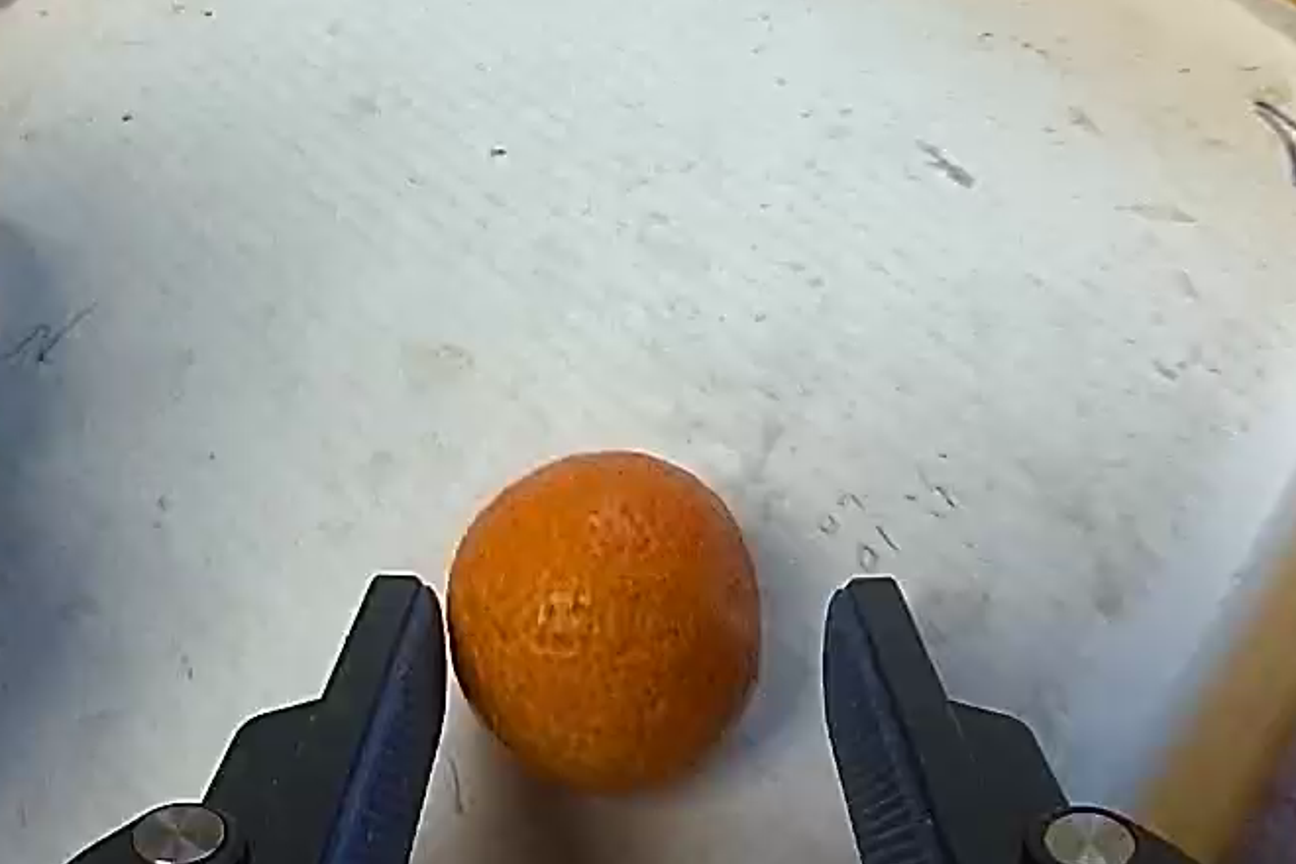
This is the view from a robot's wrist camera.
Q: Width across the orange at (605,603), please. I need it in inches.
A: 1.1 in
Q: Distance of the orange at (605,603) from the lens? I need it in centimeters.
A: 10.2 cm
